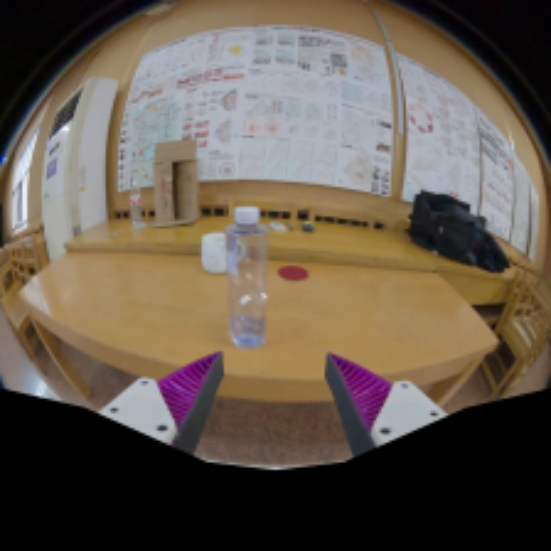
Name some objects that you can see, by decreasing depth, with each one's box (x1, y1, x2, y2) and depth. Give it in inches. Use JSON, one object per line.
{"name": "clear plastic bottle", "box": [130, 180, 145, 231], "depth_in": 35.2}
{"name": "cardboard box", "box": [153, 140, 199, 226], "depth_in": 33.6}
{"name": "red round coaster", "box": [278, 266, 307, 280], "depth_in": 25.4}
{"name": "white cup", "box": [202, 234, 226, 273], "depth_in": 21.8}
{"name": "clear plastic bottle", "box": [226, 207, 268, 349], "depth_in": 11.3}

